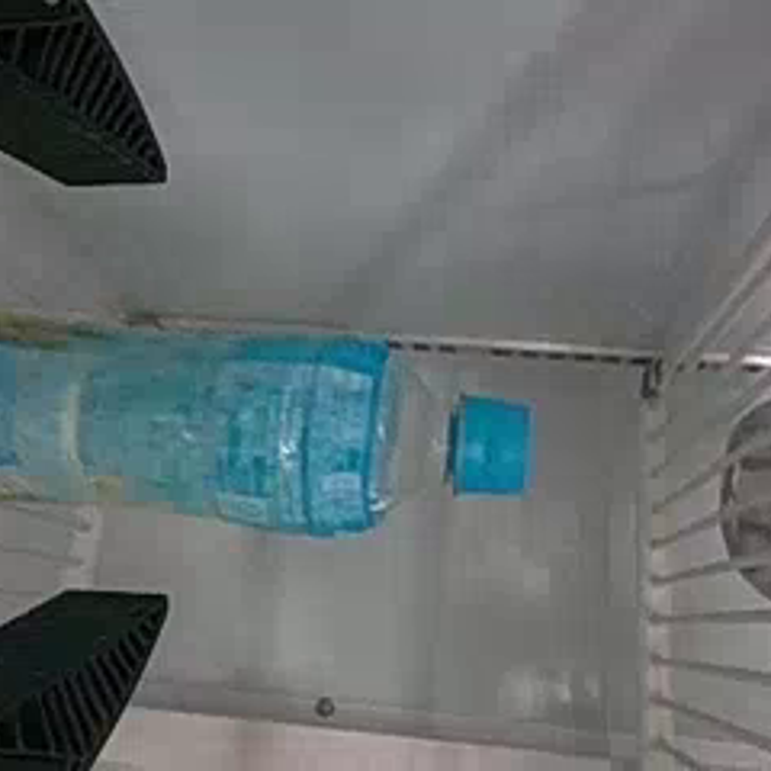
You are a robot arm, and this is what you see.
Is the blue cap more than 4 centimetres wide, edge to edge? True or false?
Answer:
false
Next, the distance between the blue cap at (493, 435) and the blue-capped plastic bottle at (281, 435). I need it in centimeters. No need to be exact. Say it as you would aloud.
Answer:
six centimetres
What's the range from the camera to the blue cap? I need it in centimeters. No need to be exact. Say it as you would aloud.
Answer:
twenty-one centimetres
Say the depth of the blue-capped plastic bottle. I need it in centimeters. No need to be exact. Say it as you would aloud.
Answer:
twenty centimetres
